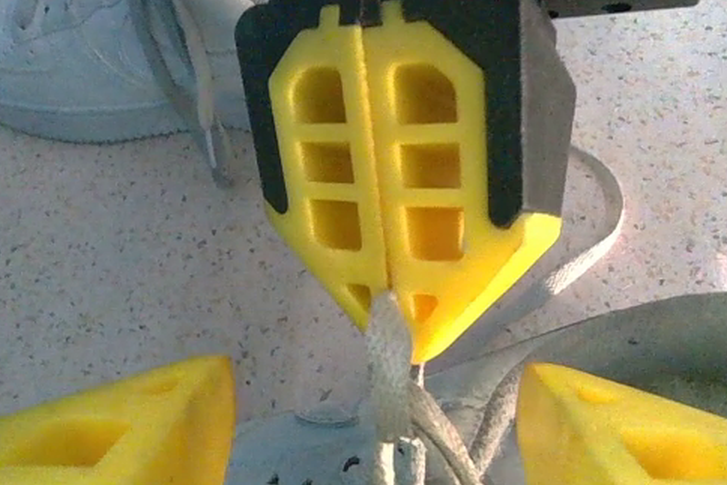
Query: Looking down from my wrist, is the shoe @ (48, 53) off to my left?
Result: yes
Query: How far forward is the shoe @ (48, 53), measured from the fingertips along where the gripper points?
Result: The along-axis distance from the fingertips to the shoe @ (48, 53) works out to 19.6 cm.
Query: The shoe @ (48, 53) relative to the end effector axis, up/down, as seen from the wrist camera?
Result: In the eye-in-hand camera, the up/down gap between the gripper's aim and the shoe @ (48, 53) is 0.3 cm up.
